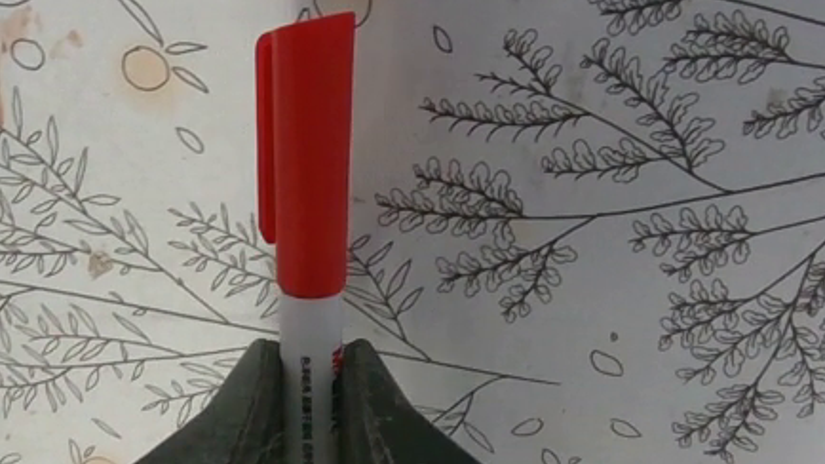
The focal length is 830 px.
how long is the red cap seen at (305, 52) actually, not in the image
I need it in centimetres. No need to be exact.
~4 centimetres
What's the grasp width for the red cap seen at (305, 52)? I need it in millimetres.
~14 millimetres
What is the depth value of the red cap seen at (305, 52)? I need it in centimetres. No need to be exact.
~11 centimetres
